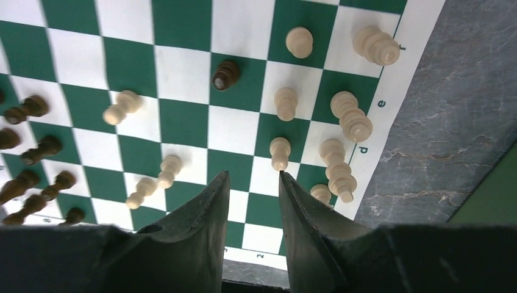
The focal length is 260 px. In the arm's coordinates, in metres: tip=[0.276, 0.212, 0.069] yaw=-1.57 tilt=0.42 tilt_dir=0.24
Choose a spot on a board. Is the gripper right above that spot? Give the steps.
Board: at (88, 49)
Where the gripper would land: (261, 136)
Gap right in the image ≈ -0.118 m
Gap up in the image ≈ 0.063 m
Image right, in the arm's axes = (cos(yaw), sin(yaw)) = (cos(-1.57), sin(-1.57)) = (0.001, -1.000)
Image up, in the arm's axes = (-sin(yaw), cos(yaw)) = (1.000, 0.001)
Move = gap right × image right + gap up × image up = -0.118 × (0.001, -1.000) + 0.063 × (1.000, 0.001) = (0.063, 0.118) m
New position = tip + move = (0.276, 0.212) + (0.063, 0.118) = (0.339, 0.330) m
Length of the move = √(0.063² + 0.118²) = 0.134 m
Lined up (within 0.02 m)? 0.134 ≥ 0.02, so no
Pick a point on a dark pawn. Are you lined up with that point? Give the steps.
Dark pawn: at (49, 144)
Where the gripper would land: (261, 136)
Gap right in the image ≈ -0.172 m
Gap up in the image ≈ -0.010 m
Image right, in the arm's axes = (cos(yaw), sin(yaw)) = (cos(-1.57), sin(-1.57)) = (0.001, -1.000)
Image up, in the arm's axes = (-sin(yaw), cos(yaw)) = (1.000, 0.001)
Move = gap right × image right + gap up × image up = -0.172 × (0.001, -1.000) + (-0.010) × (1.000, 0.001) = (-0.010, 0.172) m
New position = tip + move = (0.276, 0.212) + (-0.010, 0.172) = (0.266, 0.384) m
Length of the move = √((-0.010)² + 0.172²) = 0.172 m
Lined up (within 0.02 m)? 0.172 ≥ 0.02, so no
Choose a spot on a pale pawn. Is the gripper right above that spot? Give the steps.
Pale pawn: at (130, 102)
Where the gripper would land: (261, 136)
Gap right in the image ≈ -0.092 m
Gap up in the image ≈ 0.028 m
Image right, in the arm's axes = (cos(yaw), sin(yaw)) = (cos(-1.57), sin(-1.57)) = (0.001, -1.000)
Image up, in the arm's axes = (-sin(yaw), cos(yaw)) = (1.000, 0.001)
Move = gap right × image right + gap up × image up = -0.092 × (0.001, -1.000) + 0.028 × (1.000, 0.001) = (0.028, 0.092) m
New position = tip + move = (0.276, 0.212) + (0.028, 0.092) = (0.304, 0.304) m
Length of the move = √(0.028² + 0.092²) = 0.096 m
Lined up (within 0.02 m)? 0.096 ≥ 0.02, so no
